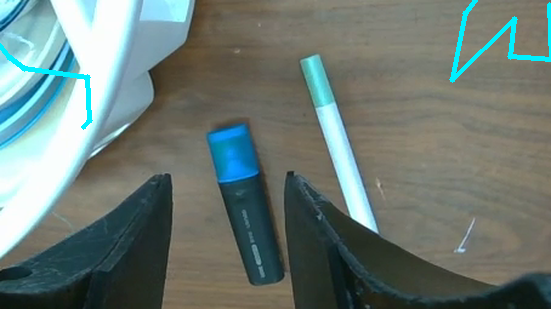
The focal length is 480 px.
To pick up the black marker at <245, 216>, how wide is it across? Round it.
3 cm
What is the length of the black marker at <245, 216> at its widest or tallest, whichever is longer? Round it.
11 cm
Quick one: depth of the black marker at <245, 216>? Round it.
30 cm
